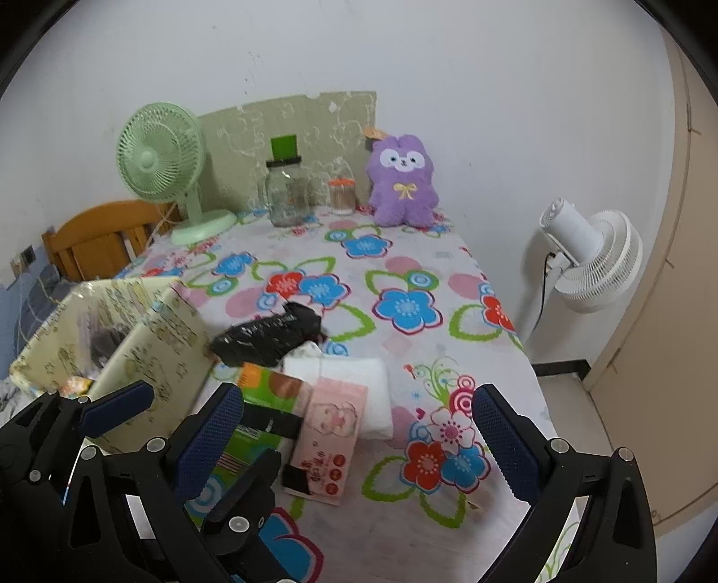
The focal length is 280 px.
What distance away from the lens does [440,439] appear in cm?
19.2

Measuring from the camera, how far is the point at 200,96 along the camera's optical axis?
1.508ft

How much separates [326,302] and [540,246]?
697mm

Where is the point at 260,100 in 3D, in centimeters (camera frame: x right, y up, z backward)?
(-22.6, 48.8, -48.7)

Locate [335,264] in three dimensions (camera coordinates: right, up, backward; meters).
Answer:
(-0.032, 0.064, -0.408)

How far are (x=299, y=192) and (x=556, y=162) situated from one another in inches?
26.25

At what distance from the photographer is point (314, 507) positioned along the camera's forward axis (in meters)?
0.151

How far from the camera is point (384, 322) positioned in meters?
0.304

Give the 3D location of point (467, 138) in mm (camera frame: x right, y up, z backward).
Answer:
(263, 399, -528)

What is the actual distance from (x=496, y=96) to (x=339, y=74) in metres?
0.367

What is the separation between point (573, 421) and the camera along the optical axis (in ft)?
2.805

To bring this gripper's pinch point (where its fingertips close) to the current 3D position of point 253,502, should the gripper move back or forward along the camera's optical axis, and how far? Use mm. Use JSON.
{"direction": "back", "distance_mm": 51}

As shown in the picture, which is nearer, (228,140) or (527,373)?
(527,373)

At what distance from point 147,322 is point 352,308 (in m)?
0.221

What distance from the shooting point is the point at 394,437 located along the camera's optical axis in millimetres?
196

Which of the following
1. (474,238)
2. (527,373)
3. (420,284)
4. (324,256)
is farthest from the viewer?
(474,238)

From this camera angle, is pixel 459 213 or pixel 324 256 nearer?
pixel 324 256

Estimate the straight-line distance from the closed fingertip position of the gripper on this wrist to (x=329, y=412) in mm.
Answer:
77

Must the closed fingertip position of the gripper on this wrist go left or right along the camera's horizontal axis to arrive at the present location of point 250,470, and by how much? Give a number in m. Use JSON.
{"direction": "left", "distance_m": 0.043}

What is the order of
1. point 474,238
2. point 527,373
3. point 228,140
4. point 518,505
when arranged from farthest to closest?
point 474,238 → point 228,140 → point 527,373 → point 518,505

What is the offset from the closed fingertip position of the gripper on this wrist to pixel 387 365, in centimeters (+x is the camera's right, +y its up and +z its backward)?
(2.7, -1.8, -12.5)

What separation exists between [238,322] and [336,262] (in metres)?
0.175

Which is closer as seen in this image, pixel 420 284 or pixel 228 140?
pixel 420 284

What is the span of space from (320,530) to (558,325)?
1.103 m

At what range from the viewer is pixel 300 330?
24.3 cm

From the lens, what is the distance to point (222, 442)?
88 millimetres

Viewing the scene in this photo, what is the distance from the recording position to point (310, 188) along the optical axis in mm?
631
